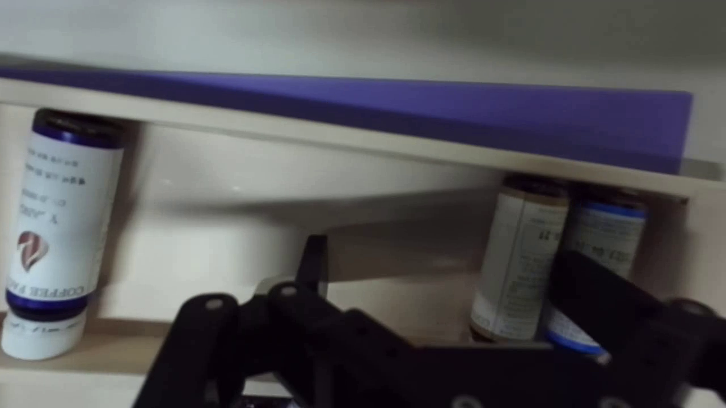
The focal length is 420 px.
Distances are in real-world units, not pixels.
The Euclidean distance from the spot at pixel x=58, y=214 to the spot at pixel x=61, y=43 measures six centimetres.
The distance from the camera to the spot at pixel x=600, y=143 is seventeen centimetres.
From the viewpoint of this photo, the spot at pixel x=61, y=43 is fourteen centimetres away.
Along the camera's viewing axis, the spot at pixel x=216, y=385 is nine centimetres out.
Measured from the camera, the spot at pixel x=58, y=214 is twelve centimetres away.
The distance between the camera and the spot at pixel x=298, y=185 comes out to fifteen centimetres.
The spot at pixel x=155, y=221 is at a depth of fifteen centimetres.
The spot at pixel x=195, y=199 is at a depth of fifteen centimetres.
